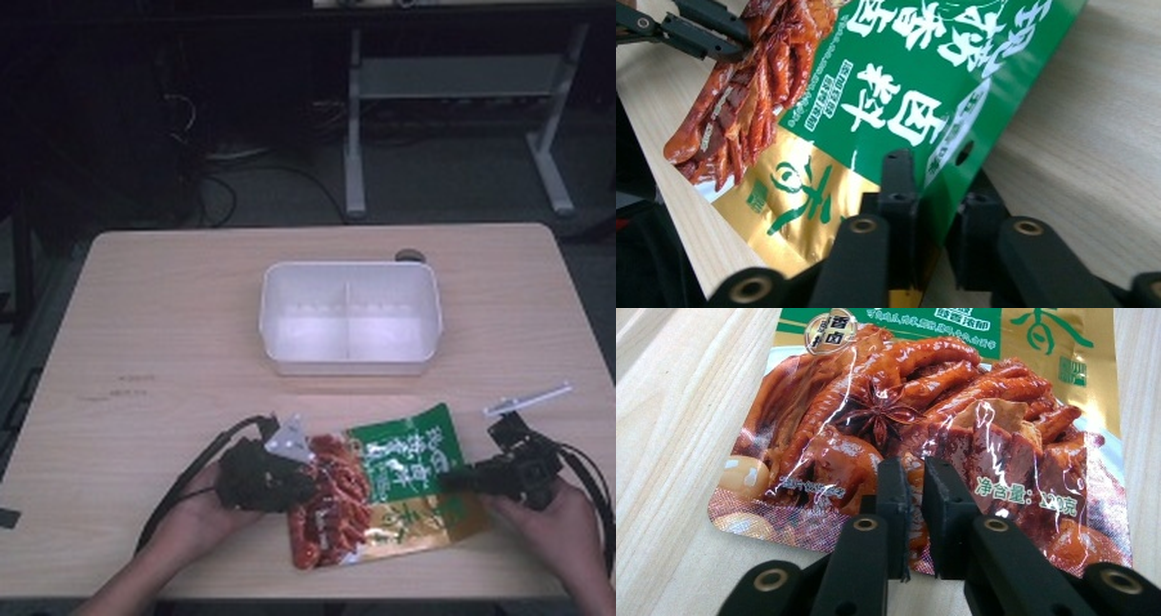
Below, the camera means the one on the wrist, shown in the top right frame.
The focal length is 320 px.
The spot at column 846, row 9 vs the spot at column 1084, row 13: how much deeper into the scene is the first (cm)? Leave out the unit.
4.6
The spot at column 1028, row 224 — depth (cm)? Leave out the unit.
6.8
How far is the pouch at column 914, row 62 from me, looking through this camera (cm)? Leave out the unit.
13.2
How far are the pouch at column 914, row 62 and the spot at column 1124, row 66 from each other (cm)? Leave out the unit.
7.3
